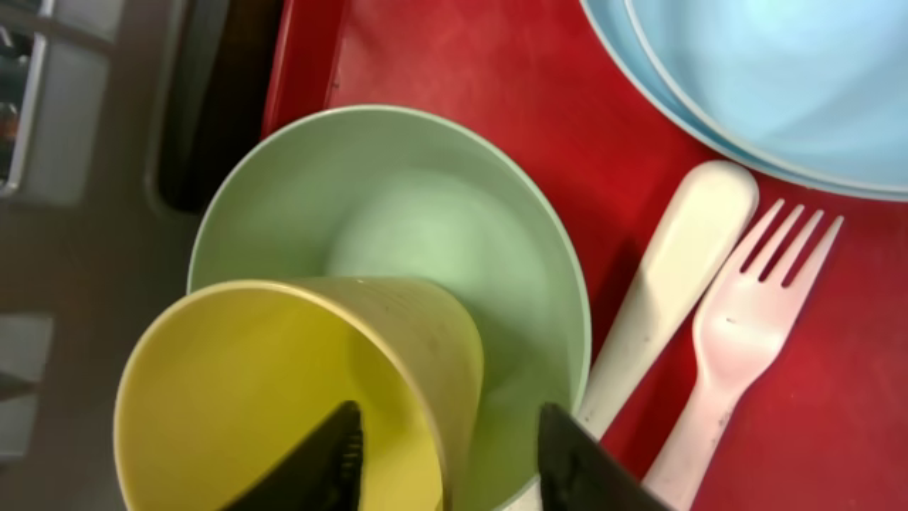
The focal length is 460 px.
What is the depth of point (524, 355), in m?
0.155
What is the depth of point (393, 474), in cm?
12.7
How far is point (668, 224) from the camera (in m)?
0.139
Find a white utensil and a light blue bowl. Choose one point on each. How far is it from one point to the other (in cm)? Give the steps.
White utensil: pixel (748, 311), depth ≈ 13.6 cm
Light blue bowl: pixel (626, 48), depth ≈ 13.6 cm
Difference across the image ≈ 8.6 cm
Depth difference = 13.6 − 13.6 = 0.0 cm
Distance = √(difference across the image² + depth difference²) = √(8.6² + 0.0²) = 8.6 cm
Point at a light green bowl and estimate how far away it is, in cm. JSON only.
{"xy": [376, 192], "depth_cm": 15.9}
